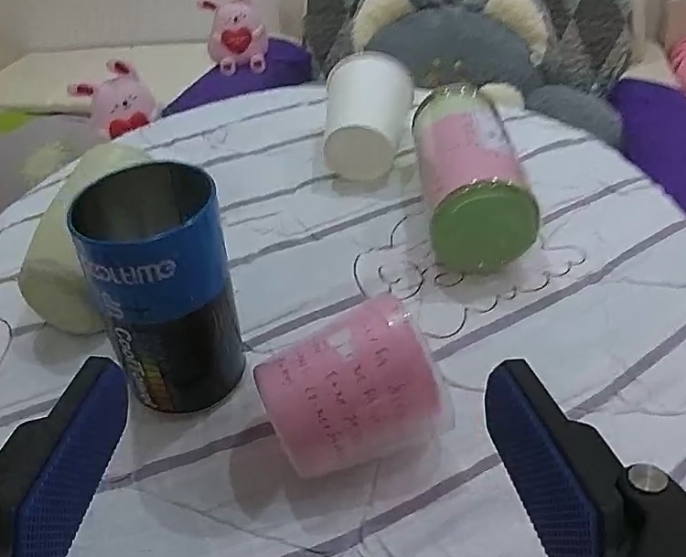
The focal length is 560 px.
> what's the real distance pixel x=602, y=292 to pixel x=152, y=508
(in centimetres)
It's about 26.5cm.
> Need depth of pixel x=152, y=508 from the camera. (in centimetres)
22.6cm, roughly.
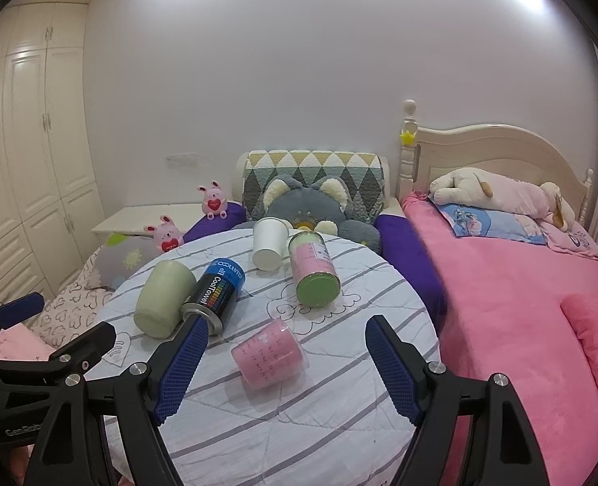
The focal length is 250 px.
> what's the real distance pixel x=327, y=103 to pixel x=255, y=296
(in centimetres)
It's about 106.5cm.
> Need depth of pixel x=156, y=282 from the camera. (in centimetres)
31.2cm, roughly.
